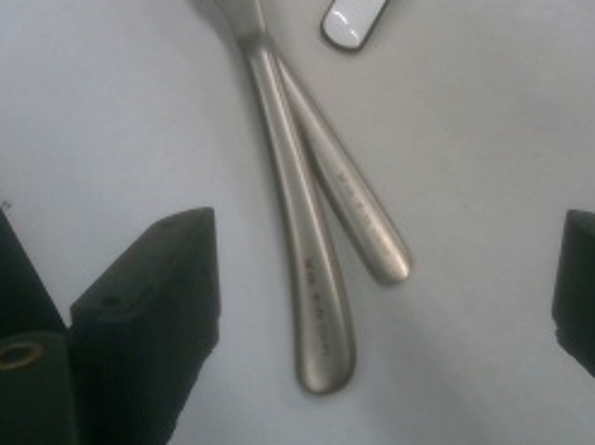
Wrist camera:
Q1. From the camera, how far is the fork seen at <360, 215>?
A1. 164 millimeters

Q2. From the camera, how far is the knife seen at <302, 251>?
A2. 158 millimeters

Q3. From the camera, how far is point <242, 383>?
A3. 158 millimeters

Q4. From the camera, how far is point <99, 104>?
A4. 179 millimeters

